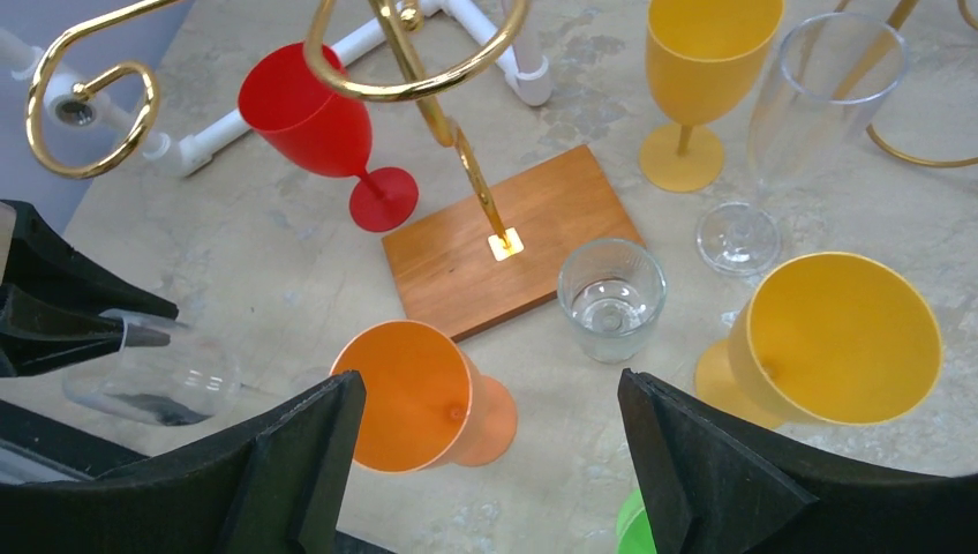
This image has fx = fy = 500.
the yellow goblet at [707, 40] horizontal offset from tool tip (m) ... 0.154 right
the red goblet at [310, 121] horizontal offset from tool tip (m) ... 0.129 left
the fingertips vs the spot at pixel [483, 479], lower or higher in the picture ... higher
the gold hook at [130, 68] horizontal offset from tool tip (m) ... 0.112 left
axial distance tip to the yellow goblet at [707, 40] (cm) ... 29.1
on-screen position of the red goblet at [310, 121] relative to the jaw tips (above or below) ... above
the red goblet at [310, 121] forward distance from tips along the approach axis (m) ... 0.239
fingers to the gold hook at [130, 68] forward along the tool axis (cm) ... 7.2
